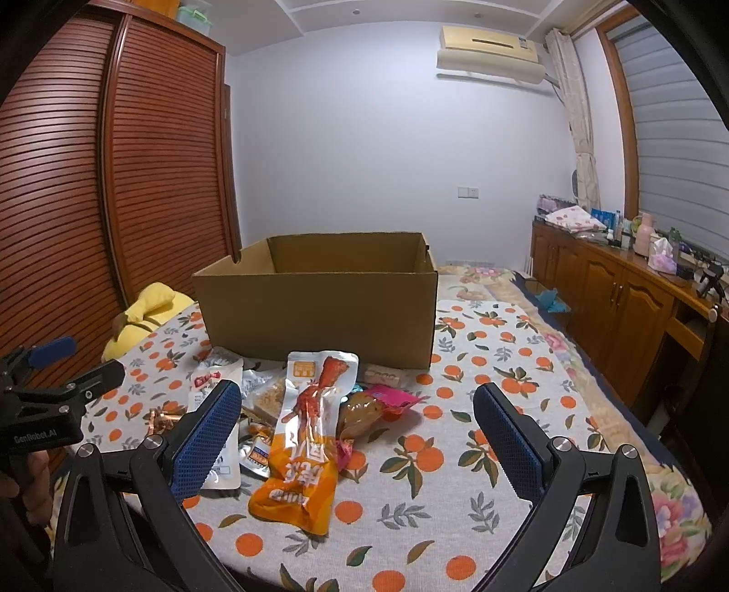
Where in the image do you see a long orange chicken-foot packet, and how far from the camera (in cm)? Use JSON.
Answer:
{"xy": [305, 437], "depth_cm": 20.8}

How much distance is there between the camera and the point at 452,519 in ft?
0.498

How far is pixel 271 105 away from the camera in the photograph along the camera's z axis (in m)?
1.868

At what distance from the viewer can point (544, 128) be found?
1.611 m

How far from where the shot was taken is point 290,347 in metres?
0.346

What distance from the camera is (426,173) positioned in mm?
1983

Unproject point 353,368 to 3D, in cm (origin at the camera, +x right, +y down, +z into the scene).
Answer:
(-0.3, 6.2, 26.0)

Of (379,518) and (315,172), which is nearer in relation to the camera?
(379,518)

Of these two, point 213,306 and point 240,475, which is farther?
point 213,306

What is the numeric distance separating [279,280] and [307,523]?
24.3cm

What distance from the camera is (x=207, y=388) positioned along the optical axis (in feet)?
0.917

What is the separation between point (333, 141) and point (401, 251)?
189.7cm

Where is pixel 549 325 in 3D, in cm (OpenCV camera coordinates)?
(76.1, 9.3, 92.0)

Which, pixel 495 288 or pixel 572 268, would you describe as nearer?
pixel 495 288

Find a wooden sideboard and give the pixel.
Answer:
[638,310]

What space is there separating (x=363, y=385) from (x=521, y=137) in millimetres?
2397

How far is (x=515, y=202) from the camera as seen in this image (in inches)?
76.49

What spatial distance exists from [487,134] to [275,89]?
5.877 ft

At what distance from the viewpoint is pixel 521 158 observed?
1.776m
